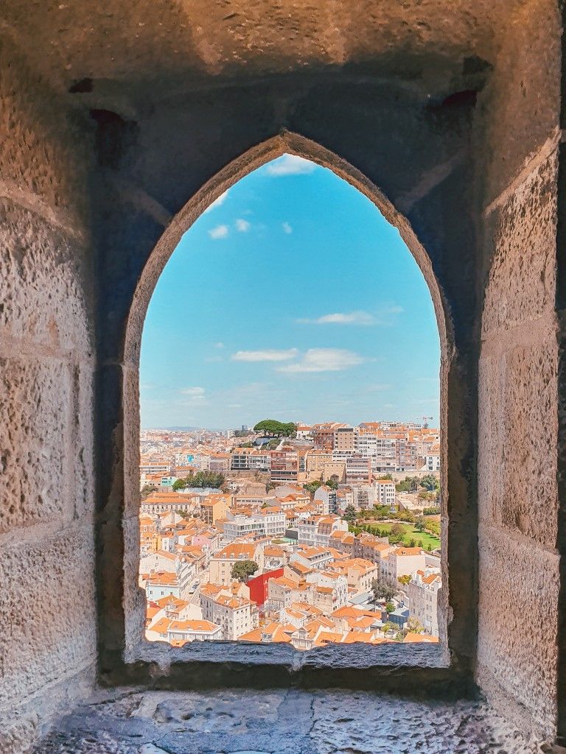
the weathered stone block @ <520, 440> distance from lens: 1.3 m
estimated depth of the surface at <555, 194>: 1.2 m
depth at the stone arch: 1.6 m
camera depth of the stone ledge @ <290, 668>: 1.6 m
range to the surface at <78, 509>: 1.5 m
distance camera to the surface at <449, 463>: 1.5 m
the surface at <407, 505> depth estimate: 1.7 m
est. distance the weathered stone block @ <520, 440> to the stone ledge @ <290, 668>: 0.7 m
